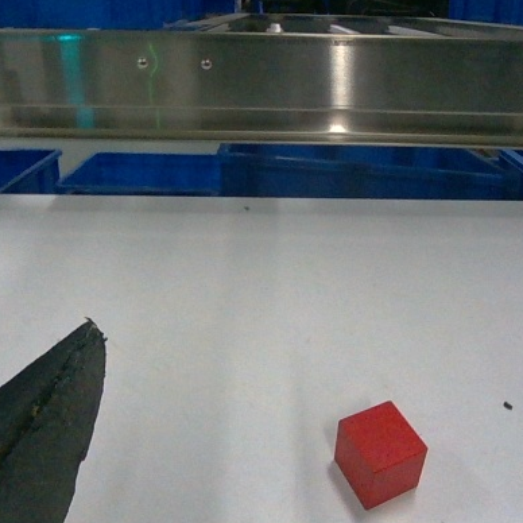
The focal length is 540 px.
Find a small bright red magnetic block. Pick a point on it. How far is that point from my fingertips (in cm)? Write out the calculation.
Where the fingertips would meet: at (329, 348), depth: about 10.1 cm
Small bright red magnetic block: at (380, 453), depth: about 27.7 cm
Forward = object depth - fingertip depth = 27.7 - 10.1 = 17.6 cm
Right of the fingertips: about 4.2 cm
Down from the fingertips: about 9.3 cm
Distance = sqrt(forward^2 + right^2 + down^2) = sqrt(17.6^2 + 4.2^2 + 9.3^2) = 20.3 cm
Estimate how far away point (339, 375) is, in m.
0.371
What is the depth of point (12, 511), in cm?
7.3
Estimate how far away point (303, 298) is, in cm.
44.1
